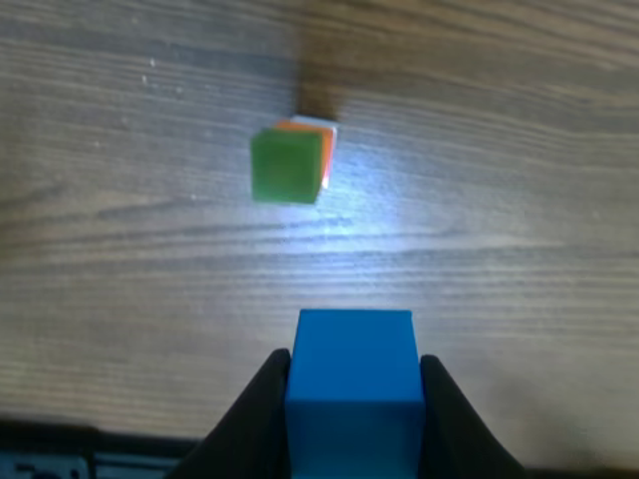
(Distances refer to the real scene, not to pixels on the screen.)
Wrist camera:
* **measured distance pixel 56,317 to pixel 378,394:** 12.6 inches.
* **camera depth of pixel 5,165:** 11.3 inches.
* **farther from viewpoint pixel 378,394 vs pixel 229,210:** Pixel 229,210.
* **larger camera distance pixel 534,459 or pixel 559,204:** Pixel 534,459.
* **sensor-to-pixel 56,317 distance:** 12.8 inches.
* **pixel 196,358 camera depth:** 13.0 inches.
